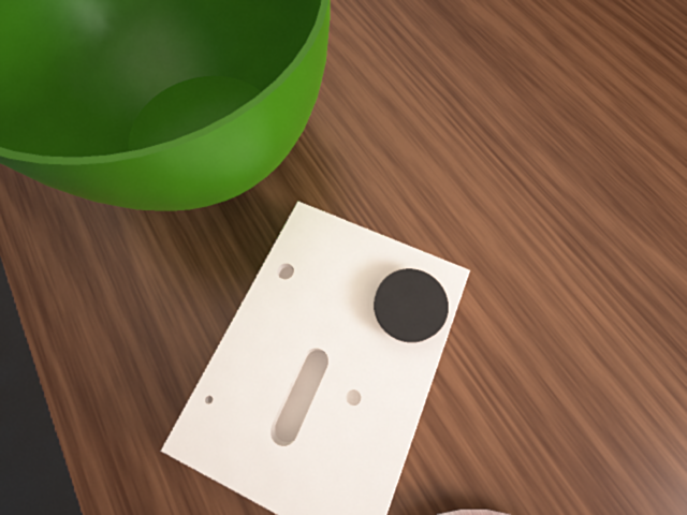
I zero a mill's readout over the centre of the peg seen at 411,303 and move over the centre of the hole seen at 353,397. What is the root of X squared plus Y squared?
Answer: 3 in
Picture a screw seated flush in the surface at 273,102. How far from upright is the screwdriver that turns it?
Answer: 88 degrees
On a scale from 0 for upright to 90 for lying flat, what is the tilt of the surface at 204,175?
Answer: 7 degrees
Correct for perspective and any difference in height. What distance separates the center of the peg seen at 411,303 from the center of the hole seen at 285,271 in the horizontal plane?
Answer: 4 in
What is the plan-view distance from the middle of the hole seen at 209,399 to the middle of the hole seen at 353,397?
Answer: 4 in
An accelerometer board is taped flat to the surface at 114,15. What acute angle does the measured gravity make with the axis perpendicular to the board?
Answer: 67 degrees
